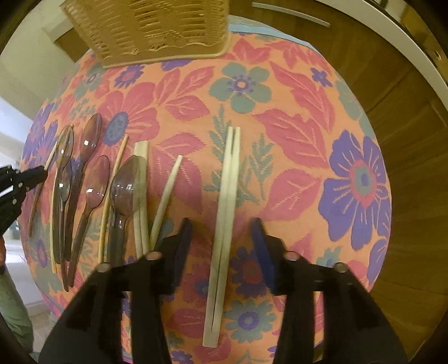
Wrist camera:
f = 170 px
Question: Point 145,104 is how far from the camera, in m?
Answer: Roughly 0.148 meters from the viewpoint.

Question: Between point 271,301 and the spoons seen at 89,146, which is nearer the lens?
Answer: Point 271,301 is nearer.

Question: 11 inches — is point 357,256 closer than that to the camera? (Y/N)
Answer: Y

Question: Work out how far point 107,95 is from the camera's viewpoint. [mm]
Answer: Depth: 155 millimeters.

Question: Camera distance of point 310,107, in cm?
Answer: Maybe 14.2 centimeters.

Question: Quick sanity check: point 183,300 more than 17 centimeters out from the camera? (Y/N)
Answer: N

